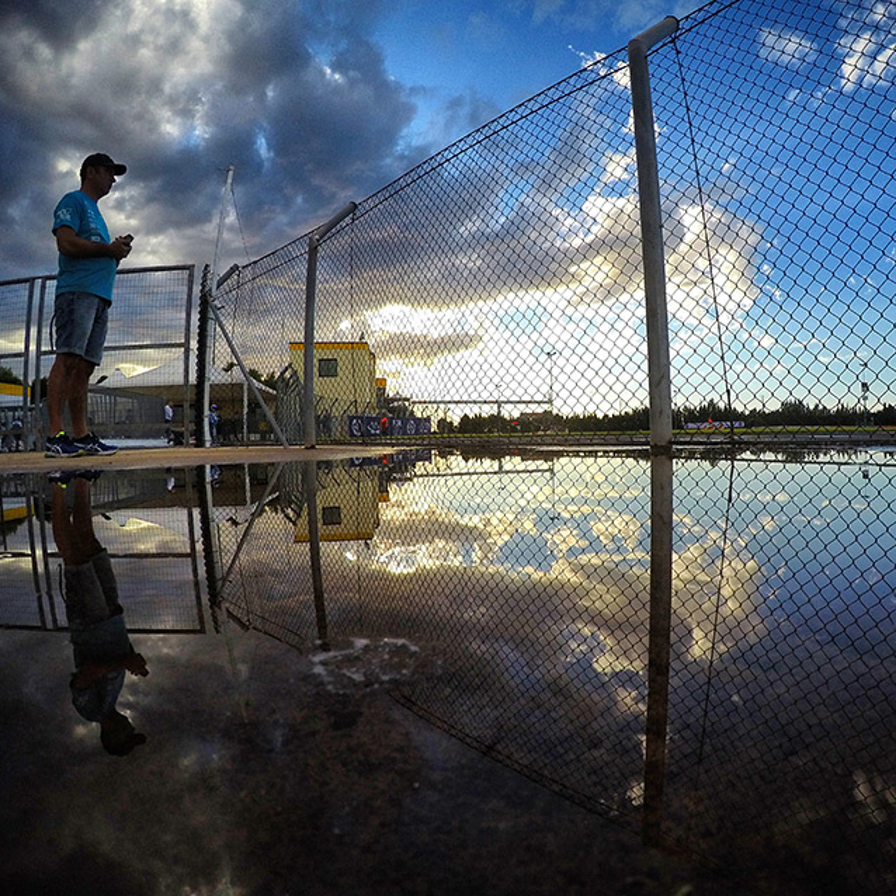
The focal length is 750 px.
[request] Quick one: how much further out is the blue t-shirt located at (89, 231) than the surface at (41, 754)?
[reply] 9.7 feet
[request] Give me the depth of the person in background located at (82, 302).
[reply] 14.5 feet
[request] Estimate how far the blue t-shirt located at (89, 231) lies from the person in background located at (82, 302) in the physical scene.
[reply] 1.4 feet
[request] Estimate the camera's range to the surface at (325, 280).
[reply] 19.7 feet
[request] Give me the range from the camera to the surface at (350, 266).
[reply] 19.0 feet
[request] From where this photo was taken, how far away is the surface at (381, 301)?
[reply] 18.7 feet
[request] How far is it from the surface at (41, 754) over to the surface at (325, 280)?
[reply] 16.4 feet
